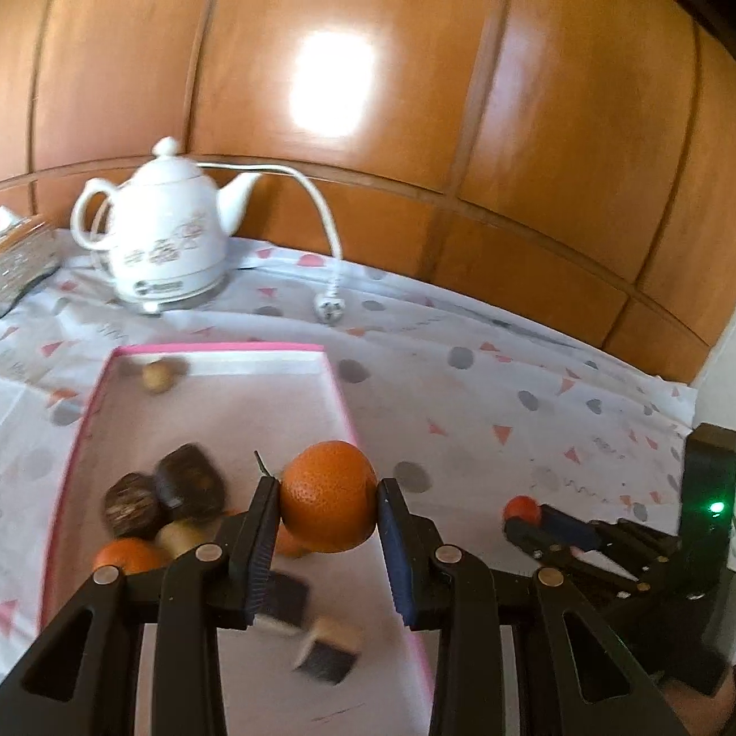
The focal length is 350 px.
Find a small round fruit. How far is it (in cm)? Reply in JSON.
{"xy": [328, 491], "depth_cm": 10.7}
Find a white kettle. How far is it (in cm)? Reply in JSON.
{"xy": [164, 241], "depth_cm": 30.7}
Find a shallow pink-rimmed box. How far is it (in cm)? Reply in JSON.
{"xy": [239, 399], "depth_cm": 27.2}
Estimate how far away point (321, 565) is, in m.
0.185
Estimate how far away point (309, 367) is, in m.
0.297
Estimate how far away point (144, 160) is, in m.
0.401
